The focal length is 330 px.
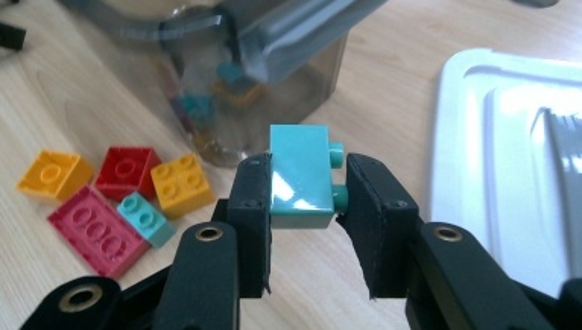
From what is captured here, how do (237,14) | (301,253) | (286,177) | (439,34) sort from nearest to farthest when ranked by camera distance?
(286,177) → (237,14) → (301,253) → (439,34)

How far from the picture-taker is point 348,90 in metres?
0.269

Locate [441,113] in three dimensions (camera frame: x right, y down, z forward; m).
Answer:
(0.108, -0.037, 0.240)

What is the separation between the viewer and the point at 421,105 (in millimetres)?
257

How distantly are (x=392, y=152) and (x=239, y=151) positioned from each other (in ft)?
0.353

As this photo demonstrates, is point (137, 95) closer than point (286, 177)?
No

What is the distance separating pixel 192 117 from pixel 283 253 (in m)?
0.095

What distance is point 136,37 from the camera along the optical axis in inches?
4.44

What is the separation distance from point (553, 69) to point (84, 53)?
1.338ft

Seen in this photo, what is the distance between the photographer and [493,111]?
0.242 metres

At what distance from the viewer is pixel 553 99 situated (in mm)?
248

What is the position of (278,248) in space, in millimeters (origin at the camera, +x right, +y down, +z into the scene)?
(-8, 51, 202)

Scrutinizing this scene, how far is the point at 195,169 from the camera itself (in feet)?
0.693

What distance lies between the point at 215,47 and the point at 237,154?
101mm

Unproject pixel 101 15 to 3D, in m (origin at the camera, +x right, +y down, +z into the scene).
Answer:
(-0.071, -0.056, 0.120)

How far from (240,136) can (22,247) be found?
160mm

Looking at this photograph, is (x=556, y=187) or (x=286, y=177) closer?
(x=286, y=177)

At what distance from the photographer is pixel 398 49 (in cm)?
29.3

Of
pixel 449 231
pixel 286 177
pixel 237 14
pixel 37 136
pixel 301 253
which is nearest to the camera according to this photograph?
pixel 449 231

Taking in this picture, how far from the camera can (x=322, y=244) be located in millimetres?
203

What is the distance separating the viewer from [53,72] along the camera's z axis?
297 millimetres

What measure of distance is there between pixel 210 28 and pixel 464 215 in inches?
6.99
